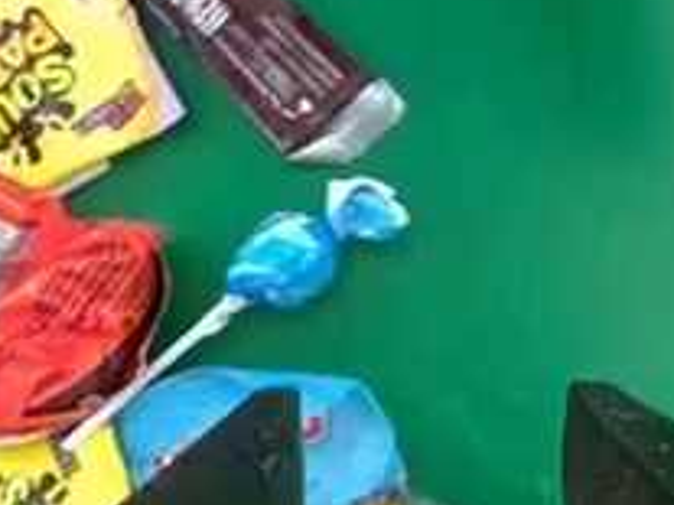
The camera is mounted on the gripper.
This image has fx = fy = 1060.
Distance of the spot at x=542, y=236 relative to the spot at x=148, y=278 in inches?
3.5
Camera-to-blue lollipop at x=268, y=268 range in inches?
9.3
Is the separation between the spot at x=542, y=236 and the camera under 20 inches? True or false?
true
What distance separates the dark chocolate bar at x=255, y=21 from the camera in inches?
10.2
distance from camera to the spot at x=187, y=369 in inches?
9.4
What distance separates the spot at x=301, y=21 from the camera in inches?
10.1
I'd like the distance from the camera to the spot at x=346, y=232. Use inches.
9.8
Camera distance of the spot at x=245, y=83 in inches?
10.1
